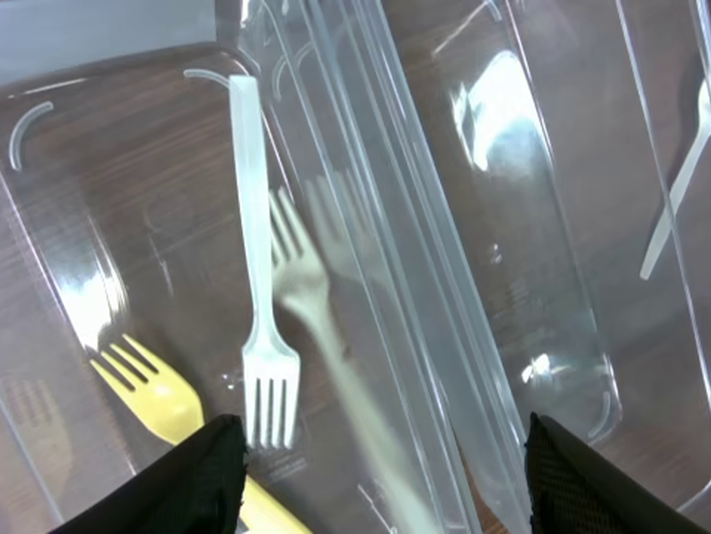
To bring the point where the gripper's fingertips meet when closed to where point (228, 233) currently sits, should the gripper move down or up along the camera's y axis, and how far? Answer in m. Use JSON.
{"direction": "up", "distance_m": 0.050}

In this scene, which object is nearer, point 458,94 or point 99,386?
point 99,386

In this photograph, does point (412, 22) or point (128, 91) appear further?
point (412, 22)

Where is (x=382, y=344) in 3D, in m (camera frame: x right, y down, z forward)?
(0.015, 0.041, 0.255)

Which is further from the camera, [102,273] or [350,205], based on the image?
[350,205]

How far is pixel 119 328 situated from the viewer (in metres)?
0.223

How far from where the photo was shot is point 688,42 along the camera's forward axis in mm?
287

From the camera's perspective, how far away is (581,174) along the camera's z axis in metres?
0.277

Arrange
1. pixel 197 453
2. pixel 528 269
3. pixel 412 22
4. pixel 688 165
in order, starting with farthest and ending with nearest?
pixel 688 165, pixel 528 269, pixel 412 22, pixel 197 453

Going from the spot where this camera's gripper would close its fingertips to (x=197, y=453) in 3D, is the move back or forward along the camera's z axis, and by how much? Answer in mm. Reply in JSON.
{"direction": "back", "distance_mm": 18}

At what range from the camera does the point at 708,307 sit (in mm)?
313

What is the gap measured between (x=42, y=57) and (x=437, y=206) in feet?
0.609

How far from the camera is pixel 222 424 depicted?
8.8cm

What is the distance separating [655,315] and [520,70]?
0.181 m

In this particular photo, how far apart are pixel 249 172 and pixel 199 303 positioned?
66 millimetres

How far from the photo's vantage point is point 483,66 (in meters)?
0.254

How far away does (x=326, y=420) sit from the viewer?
0.252 m

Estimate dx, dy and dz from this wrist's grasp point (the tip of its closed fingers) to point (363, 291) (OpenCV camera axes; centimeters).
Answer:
(-0.1, -2.1, 15.5)

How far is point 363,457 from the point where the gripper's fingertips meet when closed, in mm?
178

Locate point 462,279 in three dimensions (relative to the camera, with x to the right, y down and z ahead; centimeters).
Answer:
(6.0, 0.7, 26.3)

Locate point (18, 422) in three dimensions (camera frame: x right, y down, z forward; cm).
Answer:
(-14.6, 6.7, 21.7)

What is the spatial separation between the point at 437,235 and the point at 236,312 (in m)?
0.110

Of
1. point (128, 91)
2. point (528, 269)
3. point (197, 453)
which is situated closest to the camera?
point (197, 453)

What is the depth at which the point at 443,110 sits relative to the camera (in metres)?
0.251

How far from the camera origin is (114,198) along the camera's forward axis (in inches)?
8.56

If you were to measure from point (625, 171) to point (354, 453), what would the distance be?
23.2cm

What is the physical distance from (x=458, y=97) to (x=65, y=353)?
0.739 ft
